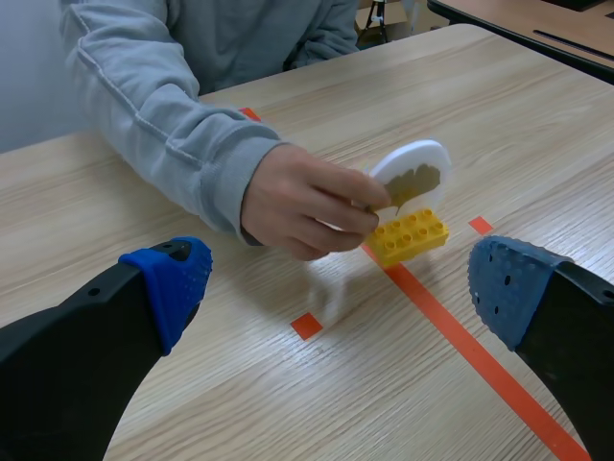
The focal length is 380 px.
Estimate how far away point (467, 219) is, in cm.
40.0
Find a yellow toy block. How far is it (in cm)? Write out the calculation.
Location: (418, 232)
Endpoints: (373, 251), (442, 222)
Span in pixels = √((442 − 373)² + (251 − 222)²) = 75 px
Real span ≈ 6.5 cm
Depth = focal length × real span / span in pixels = 380 × 6.5 / 75 = 32.9 cm
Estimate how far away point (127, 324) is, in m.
0.083
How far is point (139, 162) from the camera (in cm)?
34.6
